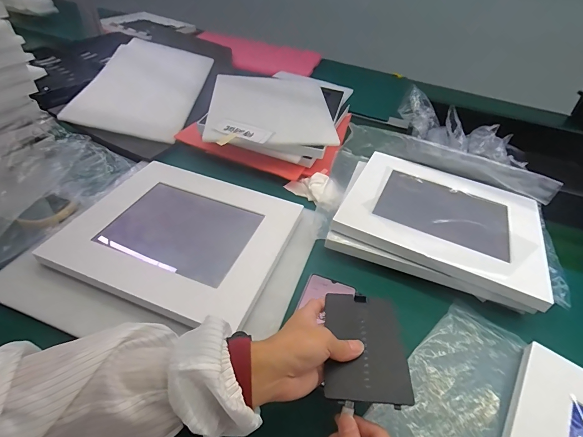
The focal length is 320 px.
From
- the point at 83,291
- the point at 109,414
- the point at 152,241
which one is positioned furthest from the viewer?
the point at 152,241

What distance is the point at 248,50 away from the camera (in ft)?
3.81

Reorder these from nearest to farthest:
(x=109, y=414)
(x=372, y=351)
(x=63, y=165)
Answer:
(x=109, y=414)
(x=372, y=351)
(x=63, y=165)

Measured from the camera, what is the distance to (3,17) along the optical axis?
0.49 meters

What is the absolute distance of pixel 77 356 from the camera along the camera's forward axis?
252mm

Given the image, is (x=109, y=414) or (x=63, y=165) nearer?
(x=109, y=414)

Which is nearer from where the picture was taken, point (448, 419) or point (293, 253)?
point (448, 419)

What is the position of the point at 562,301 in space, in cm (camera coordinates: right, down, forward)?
(37.5, 11.5, 44.5)

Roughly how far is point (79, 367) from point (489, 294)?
477 millimetres

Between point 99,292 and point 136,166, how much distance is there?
286 mm

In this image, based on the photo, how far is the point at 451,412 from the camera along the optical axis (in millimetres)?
359

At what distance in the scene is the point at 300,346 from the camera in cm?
28.6

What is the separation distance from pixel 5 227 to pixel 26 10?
1.36m

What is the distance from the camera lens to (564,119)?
102.4cm

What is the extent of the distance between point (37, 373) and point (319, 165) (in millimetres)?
517

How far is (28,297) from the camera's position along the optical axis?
41.8cm

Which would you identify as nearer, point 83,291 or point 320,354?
point 320,354

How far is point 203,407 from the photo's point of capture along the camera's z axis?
24.6cm

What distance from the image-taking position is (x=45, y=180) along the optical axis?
0.55m

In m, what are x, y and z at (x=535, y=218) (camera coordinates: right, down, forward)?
(0.406, 0.000, 0.534)

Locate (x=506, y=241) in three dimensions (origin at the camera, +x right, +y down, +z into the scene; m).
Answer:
(0.326, 0.034, 0.488)

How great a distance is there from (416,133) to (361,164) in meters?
0.14

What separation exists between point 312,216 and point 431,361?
26.5 cm
